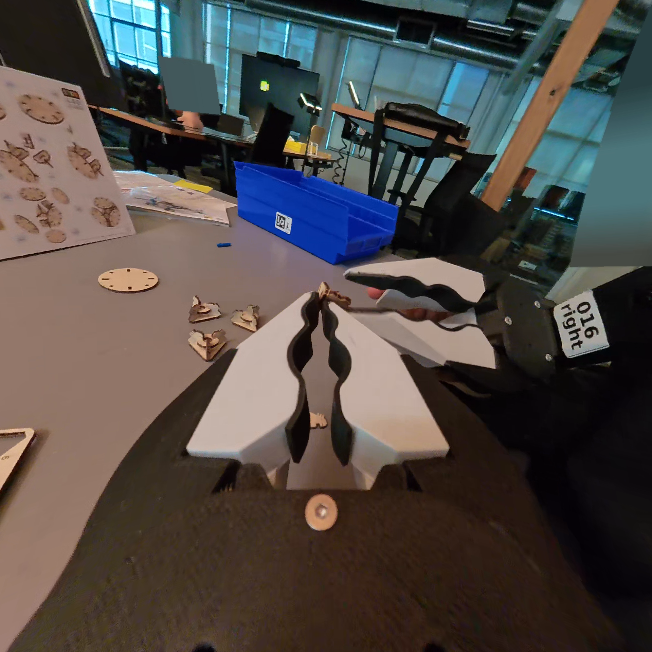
<question>The spot at (374, 433) or the spot at (373, 128): which one is nearer the camera?
1. the spot at (373, 128) 2. the spot at (374, 433)</question>
<answer>2</answer>
<question>The spot at (532, 57) or the spot at (419, 434): which one is nearer the camera?
1. the spot at (419, 434) 2. the spot at (532, 57)</question>
<answer>1</answer>
<question>The spot at (492, 50) or the spot at (310, 467): which one is nearer the camera?
1. the spot at (310, 467) 2. the spot at (492, 50)</question>
<answer>1</answer>
<question>Camera distance of the spot at (256, 558)?
1. 4.5cm 2. 2.1cm 3. 3.1cm 4. 1.4cm</question>
<answer>1</answer>
<question>Using depth, how far is the spot at (256, 558) from the spot at (310, 467)?
1. 14.7cm 2. 9.7cm 3. 22.3cm 4. 6.4cm</question>
<answer>1</answer>
<question>How far is it from the spot at (373, 128) over to the spot at (492, 50)?
1. 521.8cm 2. 327.4cm 3. 831.8cm</question>
<answer>1</answer>
